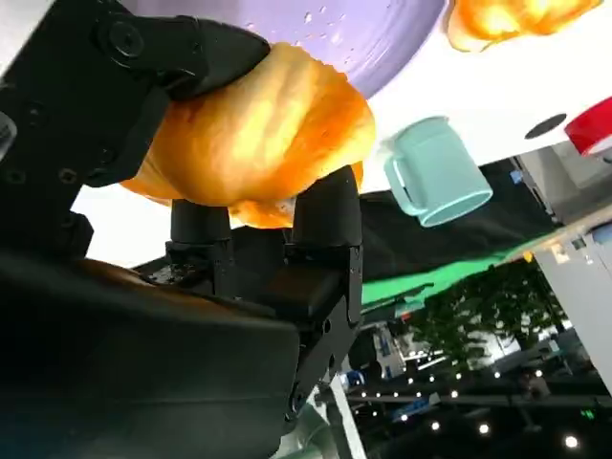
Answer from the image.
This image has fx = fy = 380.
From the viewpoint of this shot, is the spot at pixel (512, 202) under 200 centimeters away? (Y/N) Y
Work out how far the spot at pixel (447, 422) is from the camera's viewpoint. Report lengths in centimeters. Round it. around 423 centimeters
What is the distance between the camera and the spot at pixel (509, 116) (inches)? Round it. around 18 inches
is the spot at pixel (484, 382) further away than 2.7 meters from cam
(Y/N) Y
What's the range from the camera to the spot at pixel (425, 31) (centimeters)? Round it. around 23 centimeters
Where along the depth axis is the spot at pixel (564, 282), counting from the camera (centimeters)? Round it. around 221 centimeters
